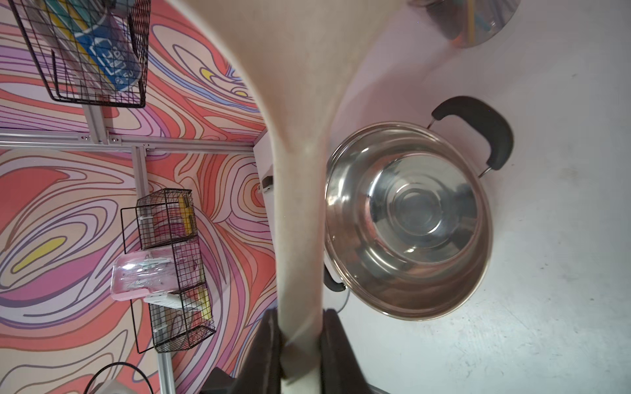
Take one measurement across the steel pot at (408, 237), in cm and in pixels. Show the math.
Actual size ≈ 25.0 cm
Opposite edges: (386, 314), (426, 127)
Apparent size = √((426 − 386)² + (314 − 127)²) = 191 px
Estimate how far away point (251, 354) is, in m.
0.064
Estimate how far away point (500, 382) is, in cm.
32.8
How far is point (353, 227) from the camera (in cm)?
45.6
